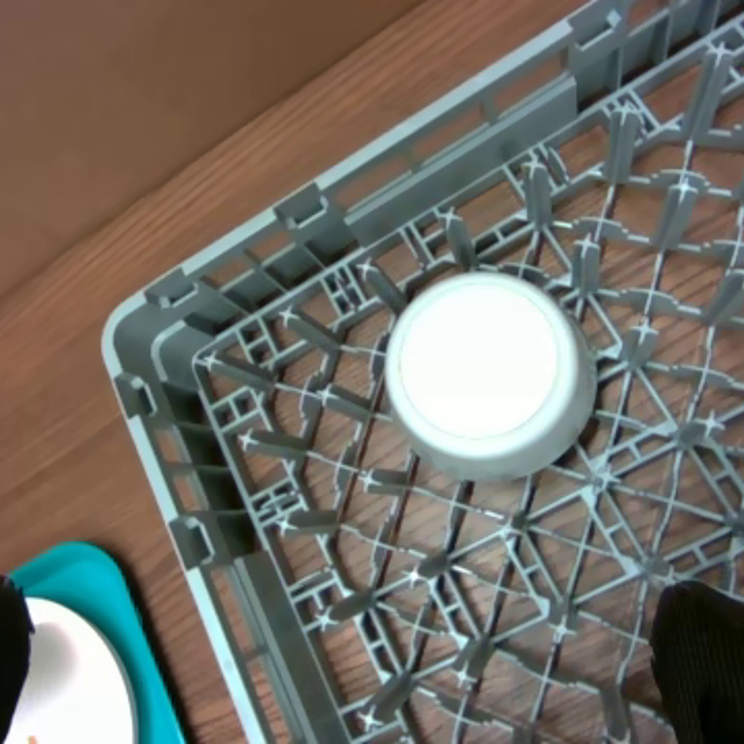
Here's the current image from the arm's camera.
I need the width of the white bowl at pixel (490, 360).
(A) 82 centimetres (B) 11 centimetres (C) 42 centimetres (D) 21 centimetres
(B)
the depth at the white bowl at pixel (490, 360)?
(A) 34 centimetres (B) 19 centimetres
(A)
